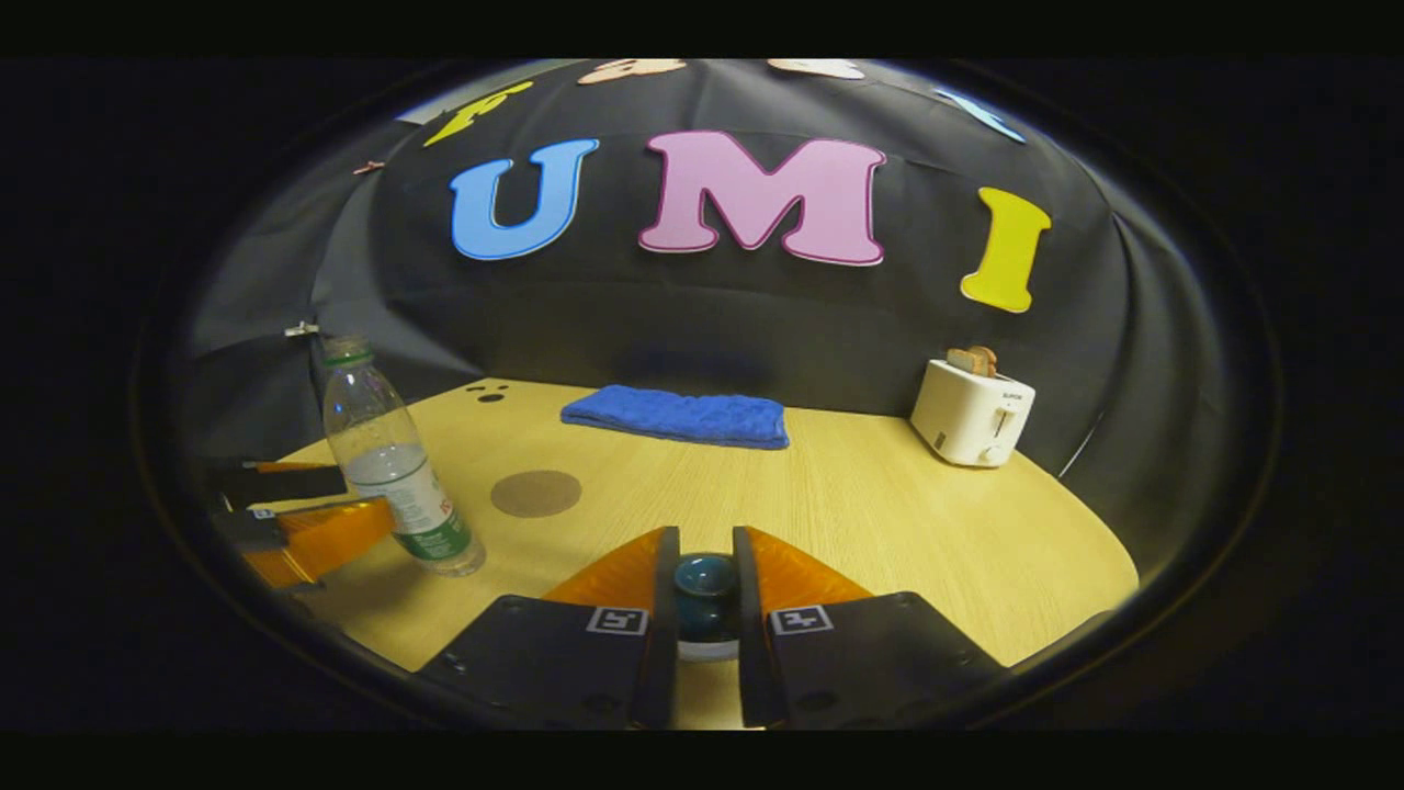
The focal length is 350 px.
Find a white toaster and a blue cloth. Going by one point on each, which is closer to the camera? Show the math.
White toaster: pixel (972, 407), depth ≈ 42.8 cm
Blue cloth: pixel (733, 420), depth ≈ 56.5 cm
Depths: 42.8 < 56.5
Answer: white toaster
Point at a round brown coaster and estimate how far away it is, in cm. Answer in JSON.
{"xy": [533, 495], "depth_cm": 35.1}
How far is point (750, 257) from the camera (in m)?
0.543
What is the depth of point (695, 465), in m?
0.453
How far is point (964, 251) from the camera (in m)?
0.446
